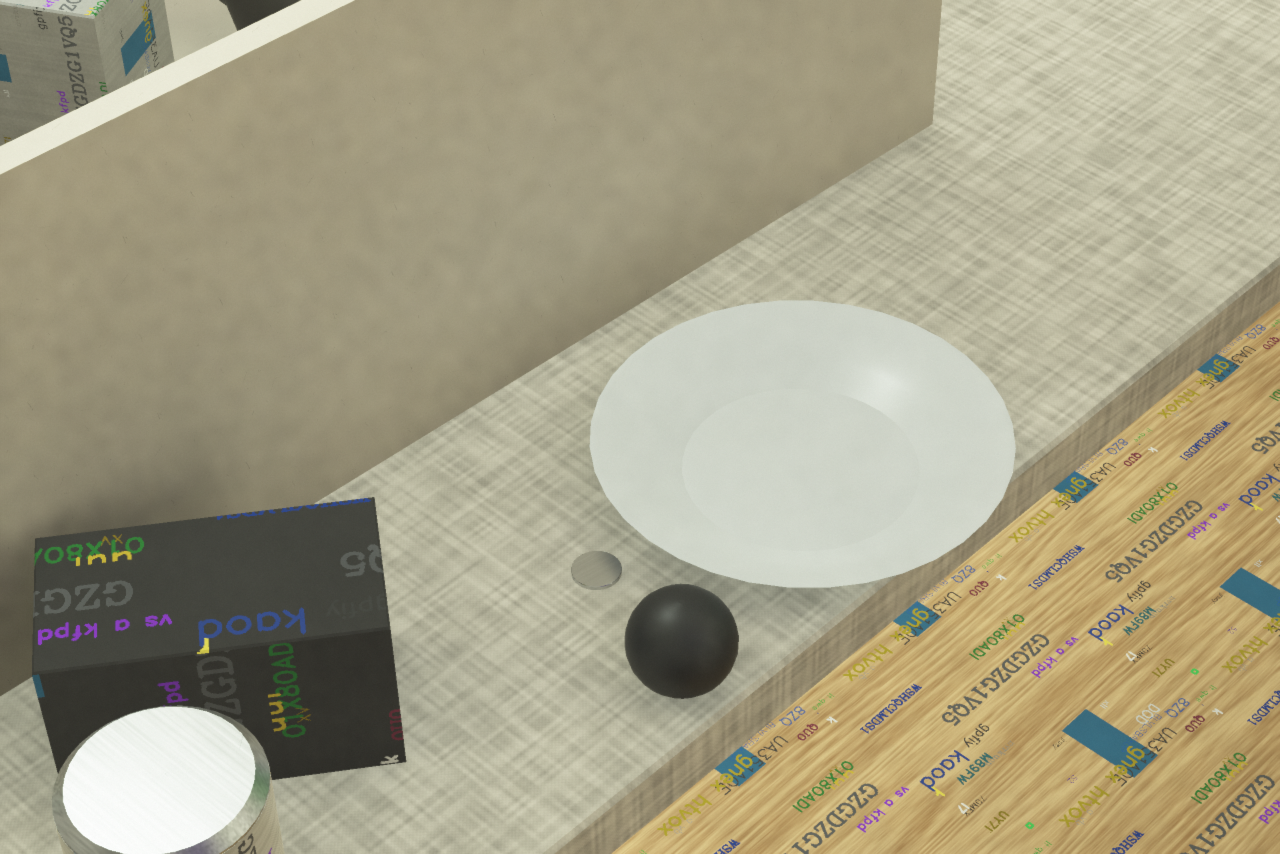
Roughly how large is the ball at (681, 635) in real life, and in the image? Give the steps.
Physical span ~ 4.2 cm
Endpoints: (681, 584), (681, 698)
Apparent span = 698 - 584 = 114 px
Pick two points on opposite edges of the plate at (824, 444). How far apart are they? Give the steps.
Physical span ~ 17.2 cm
Endpoints: (590, 444), (1014, 444)
Apparent span = 1014 - 590 = 424 px
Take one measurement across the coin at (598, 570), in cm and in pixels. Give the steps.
Physical span ~ 2.0 cm
Endpoints: (571, 570), (621, 570)
Apparent span = 621 - 571 = 50 px
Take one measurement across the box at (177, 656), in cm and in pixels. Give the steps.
Physical span ~ 12.3 cm
Endpoints: (32, 674), (390, 630)
Apparent span = sqrt((390 - 32)**2 + (674 - 630)**2) = 361 px
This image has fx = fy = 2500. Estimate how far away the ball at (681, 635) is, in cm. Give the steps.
Distance from the camera = focal length * physical span / apparent span = 2500 * 4.2 / 114 = 92.1 cm
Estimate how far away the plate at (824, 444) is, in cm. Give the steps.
Distance from the camera = focal length * physical span / apparent span = 2500 * 17.2 / 424 = 101.4 cm
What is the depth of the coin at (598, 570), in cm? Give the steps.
Distance from the camera = focal length * physical span / apparent span = 2500 * 2.0 / 50 = 100.0 cm
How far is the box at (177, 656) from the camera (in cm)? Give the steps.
Distance from the camera = focal length * physical span / apparent span = 2500 * 12.3 / 361 = 85.2 cm
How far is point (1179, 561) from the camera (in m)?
2.150
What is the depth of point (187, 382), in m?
0.937
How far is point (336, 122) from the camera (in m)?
0.924
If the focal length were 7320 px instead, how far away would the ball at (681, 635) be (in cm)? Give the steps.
Distance from the camera = focal length * physical span / apparent span = 7320 * 4.2 / 114 = 269.7 cm
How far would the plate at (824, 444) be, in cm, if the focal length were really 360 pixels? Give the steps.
Distance from the camera = focal length * physical span / apparent span = 360 * 17.2 / 424 = 14.6 cm
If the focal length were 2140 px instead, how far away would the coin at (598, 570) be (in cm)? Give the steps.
Distance from the camera = focal length * physical span / apparent span = 2140 * 2.0 / 50 = 85.6 cm
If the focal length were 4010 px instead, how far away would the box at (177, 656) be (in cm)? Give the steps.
Distance from the camera = focal length * physical span / apparent span = 4010 * 12.3 / 361 = 136.6 cm
